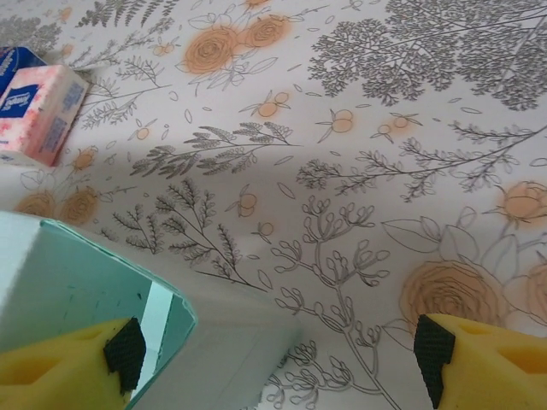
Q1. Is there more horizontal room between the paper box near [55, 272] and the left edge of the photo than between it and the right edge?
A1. no

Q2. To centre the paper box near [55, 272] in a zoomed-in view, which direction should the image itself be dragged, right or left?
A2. right

